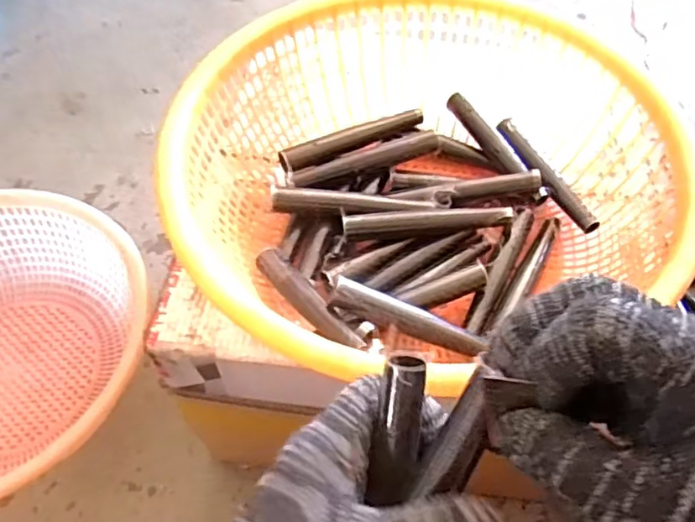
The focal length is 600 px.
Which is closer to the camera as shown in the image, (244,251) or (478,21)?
(244,251)

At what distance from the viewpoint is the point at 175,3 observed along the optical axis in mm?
1253

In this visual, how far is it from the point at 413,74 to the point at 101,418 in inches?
19.60

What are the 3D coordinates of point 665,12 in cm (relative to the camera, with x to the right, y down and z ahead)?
(65.4, -51.1, 121.5)

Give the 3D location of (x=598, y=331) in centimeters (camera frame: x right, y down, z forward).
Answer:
(7.8, 2.2, 18.2)

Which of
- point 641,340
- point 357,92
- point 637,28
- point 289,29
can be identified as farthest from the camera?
point 637,28

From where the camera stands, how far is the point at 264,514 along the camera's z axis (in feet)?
0.70

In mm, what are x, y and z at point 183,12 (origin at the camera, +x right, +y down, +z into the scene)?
(-320, -490, 1242)

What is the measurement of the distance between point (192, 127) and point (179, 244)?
4.80 inches

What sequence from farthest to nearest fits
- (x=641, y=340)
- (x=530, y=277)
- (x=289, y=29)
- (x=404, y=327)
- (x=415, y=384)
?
1. (x=289, y=29)
2. (x=530, y=277)
3. (x=404, y=327)
4. (x=415, y=384)
5. (x=641, y=340)

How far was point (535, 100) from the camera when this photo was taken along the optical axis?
0.60 metres

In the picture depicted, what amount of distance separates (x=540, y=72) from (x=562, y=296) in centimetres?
43.7

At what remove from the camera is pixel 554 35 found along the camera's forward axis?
1.837ft

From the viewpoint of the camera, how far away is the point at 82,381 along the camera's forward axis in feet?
2.66

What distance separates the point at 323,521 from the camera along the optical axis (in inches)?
8.05

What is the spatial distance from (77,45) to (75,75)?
86mm

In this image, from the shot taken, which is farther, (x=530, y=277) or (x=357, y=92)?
(x=357, y=92)

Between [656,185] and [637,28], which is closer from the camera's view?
[656,185]

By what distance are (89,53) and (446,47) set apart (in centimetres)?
81.1

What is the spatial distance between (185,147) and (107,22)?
89.5 cm

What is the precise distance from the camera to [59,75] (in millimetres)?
1129

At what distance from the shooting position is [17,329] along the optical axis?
852 mm

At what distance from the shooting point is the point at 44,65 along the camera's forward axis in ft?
3.75
